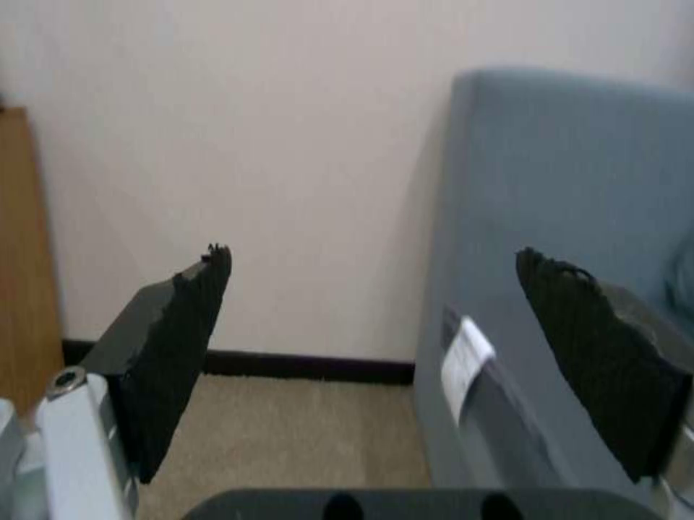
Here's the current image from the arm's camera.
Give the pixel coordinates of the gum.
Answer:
I don't see the gum anywhere in the frame.
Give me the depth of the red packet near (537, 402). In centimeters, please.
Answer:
There isn't a red packet in this view.
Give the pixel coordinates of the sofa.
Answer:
(564, 217)
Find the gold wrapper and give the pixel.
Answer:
This image doesn't seem to have a gold wrapper in it.
